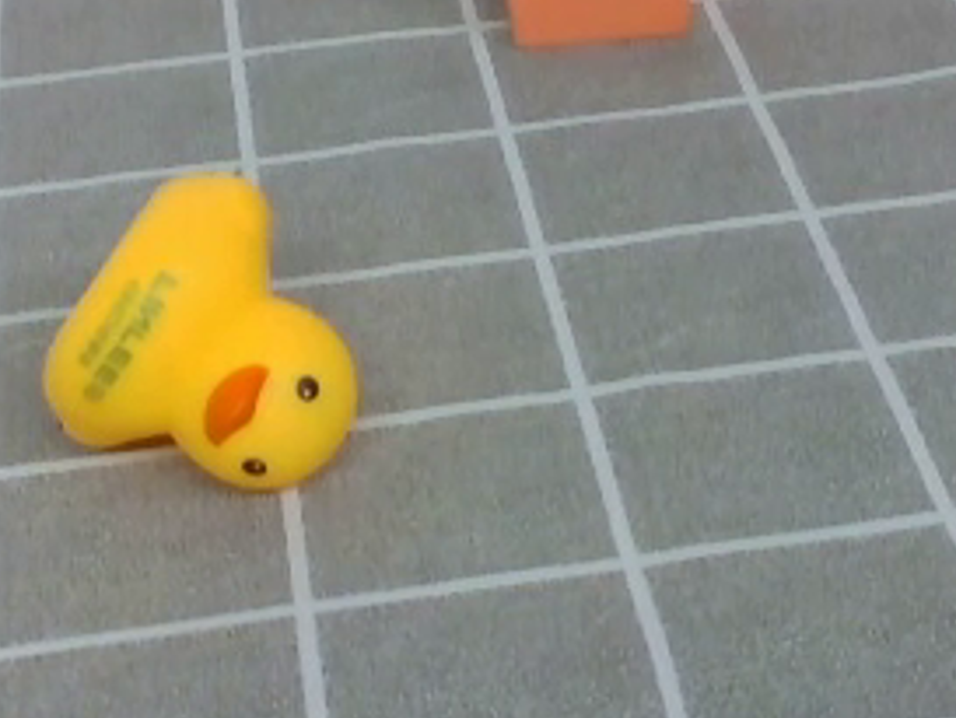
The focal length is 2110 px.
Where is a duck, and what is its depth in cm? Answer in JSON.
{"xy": [180, 348], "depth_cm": 31.5}
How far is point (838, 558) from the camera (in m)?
0.316
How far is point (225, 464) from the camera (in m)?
0.324
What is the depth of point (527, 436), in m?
0.342
